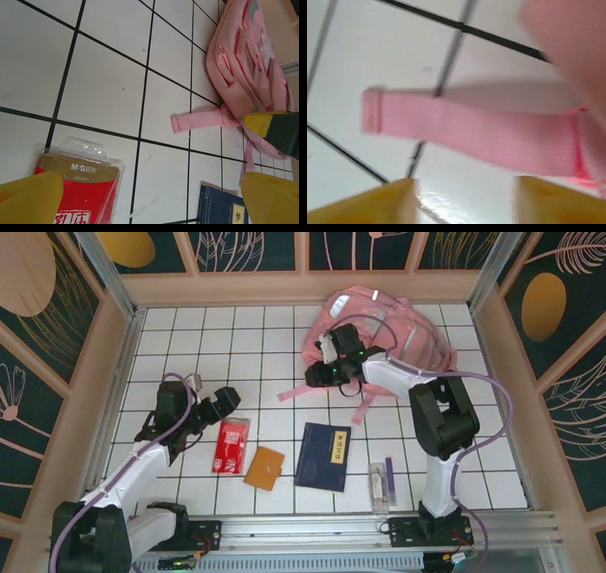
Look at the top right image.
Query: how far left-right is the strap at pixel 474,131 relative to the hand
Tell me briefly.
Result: That's 0.006 meters right.
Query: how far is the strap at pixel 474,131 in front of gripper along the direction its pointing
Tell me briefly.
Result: About 0.064 meters along the axis.
